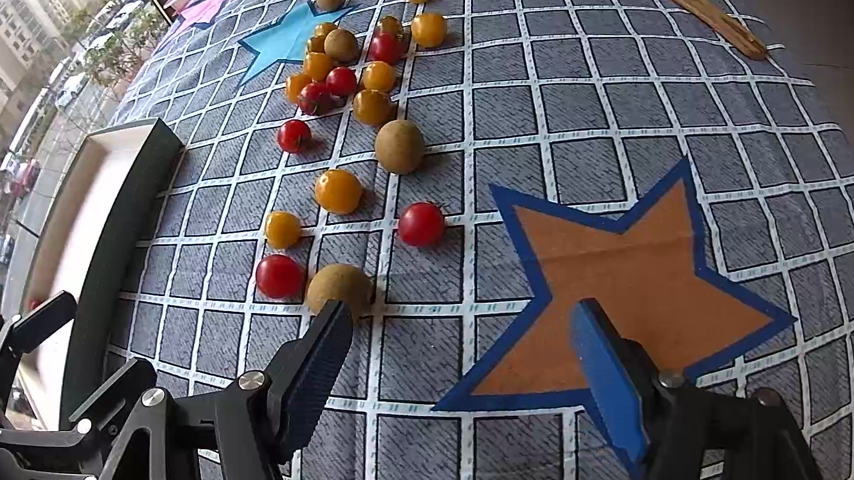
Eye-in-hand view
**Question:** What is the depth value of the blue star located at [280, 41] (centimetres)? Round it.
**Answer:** 29 centimetres.

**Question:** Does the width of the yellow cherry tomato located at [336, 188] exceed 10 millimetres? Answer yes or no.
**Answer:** Yes.

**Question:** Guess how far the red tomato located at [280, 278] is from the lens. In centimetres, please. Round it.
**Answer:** 16 centimetres.

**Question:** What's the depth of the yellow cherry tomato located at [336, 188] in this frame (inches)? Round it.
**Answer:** 7 inches.

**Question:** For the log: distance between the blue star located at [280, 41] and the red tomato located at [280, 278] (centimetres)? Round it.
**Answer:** 25 centimetres.

